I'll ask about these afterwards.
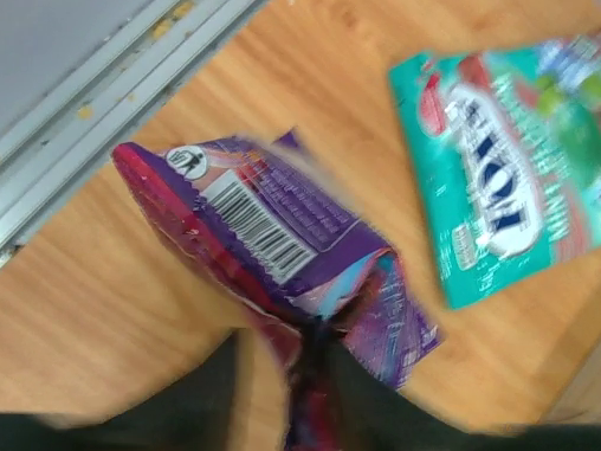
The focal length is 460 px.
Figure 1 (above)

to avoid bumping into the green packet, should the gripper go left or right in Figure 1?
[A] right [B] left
B
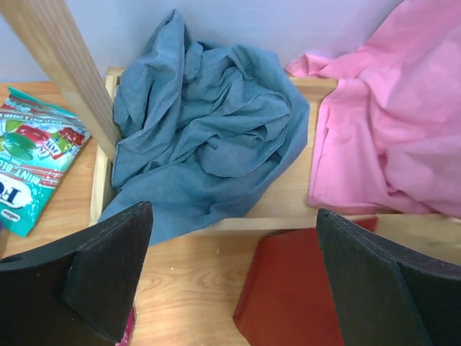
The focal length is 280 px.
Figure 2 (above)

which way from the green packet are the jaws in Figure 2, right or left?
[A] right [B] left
A
